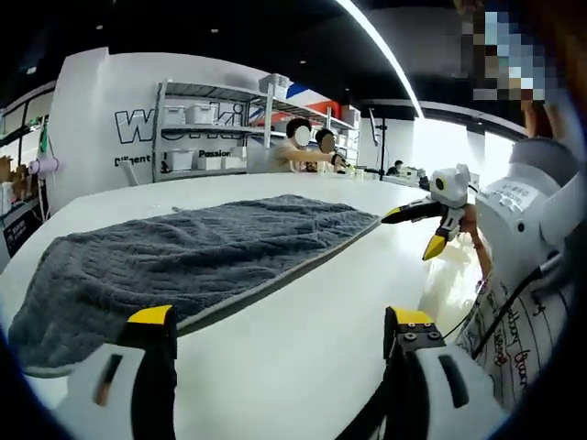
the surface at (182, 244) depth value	25 centimeters
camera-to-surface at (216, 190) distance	71 centimeters
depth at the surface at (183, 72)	204 centimeters
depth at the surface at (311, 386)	9 centimeters
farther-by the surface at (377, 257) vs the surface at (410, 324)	20 centimeters
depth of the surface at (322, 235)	31 centimeters
